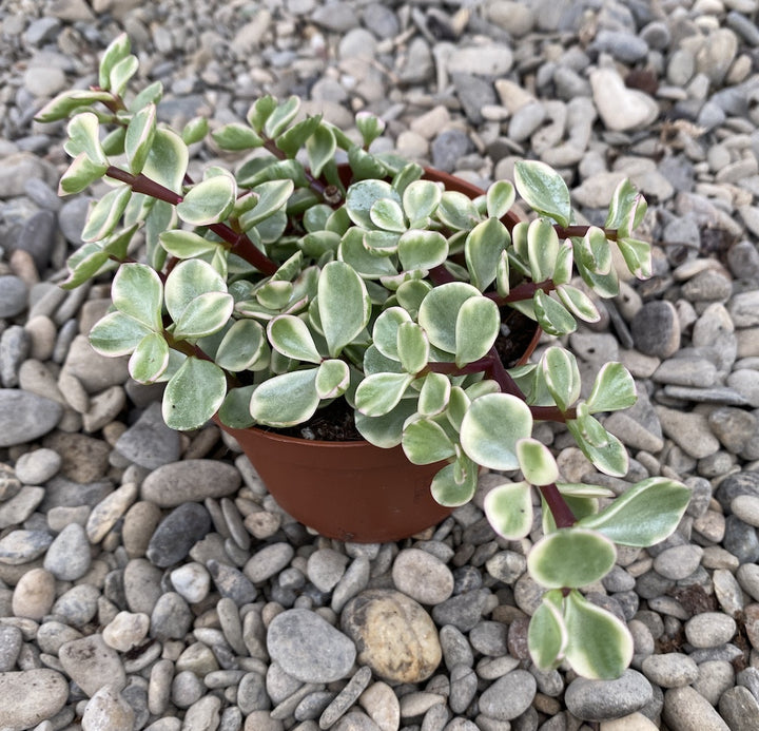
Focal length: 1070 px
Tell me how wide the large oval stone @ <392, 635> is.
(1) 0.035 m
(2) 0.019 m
(1)
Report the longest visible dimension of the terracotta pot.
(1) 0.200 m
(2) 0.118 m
(2)
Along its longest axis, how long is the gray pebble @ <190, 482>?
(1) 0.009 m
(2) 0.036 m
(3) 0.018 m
(2)
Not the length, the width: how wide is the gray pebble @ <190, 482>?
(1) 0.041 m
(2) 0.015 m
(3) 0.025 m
(2)
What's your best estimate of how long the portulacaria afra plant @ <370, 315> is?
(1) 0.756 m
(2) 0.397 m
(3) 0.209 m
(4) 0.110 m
(3)
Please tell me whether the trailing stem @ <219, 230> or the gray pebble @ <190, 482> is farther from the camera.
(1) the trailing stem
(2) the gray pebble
(2)
